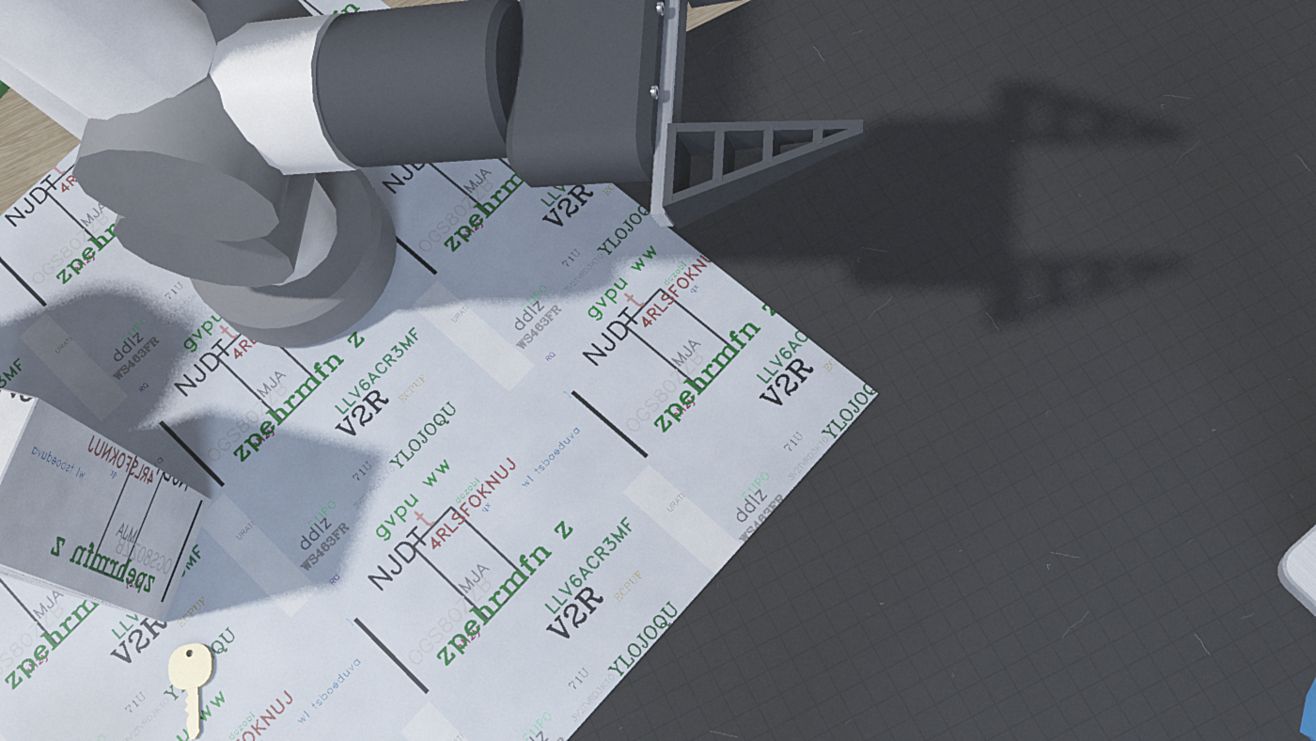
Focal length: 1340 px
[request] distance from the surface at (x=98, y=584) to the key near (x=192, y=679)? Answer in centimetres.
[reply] Roughly 7.8 centimeters in a straight line.
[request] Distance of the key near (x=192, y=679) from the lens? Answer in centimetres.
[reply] About 65.4 centimeters from the camera.
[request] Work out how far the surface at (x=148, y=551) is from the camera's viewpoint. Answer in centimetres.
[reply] Around 64.0 centimeters.
